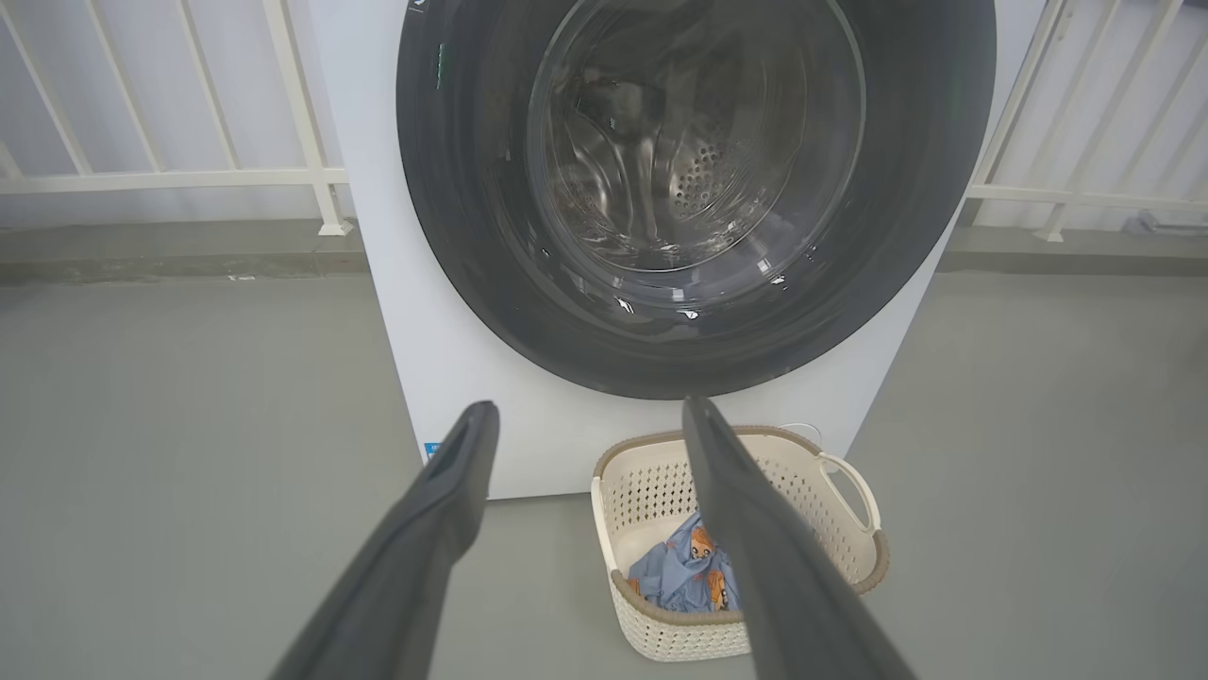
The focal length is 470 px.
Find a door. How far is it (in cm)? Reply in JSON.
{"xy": [453, 190], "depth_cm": 36.2}
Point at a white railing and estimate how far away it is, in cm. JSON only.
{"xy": [171, 178], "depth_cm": 97.7}
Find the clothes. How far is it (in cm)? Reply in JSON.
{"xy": [684, 571], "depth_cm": 48.2}
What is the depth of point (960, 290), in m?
1.239
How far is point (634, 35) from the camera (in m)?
0.372
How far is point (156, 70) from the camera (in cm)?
87.0
